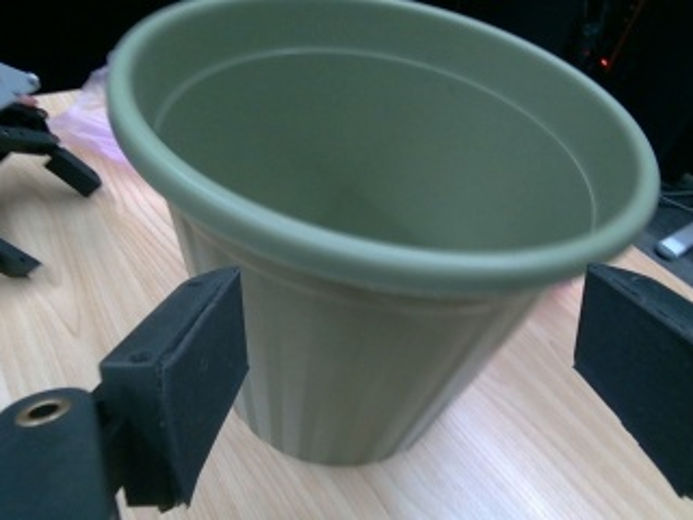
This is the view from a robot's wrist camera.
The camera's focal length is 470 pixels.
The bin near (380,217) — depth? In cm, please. 34.2
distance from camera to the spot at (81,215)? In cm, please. 39.1
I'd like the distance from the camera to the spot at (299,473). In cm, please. 27.1
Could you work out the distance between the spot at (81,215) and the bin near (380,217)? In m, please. 0.244
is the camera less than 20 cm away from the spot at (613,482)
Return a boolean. False
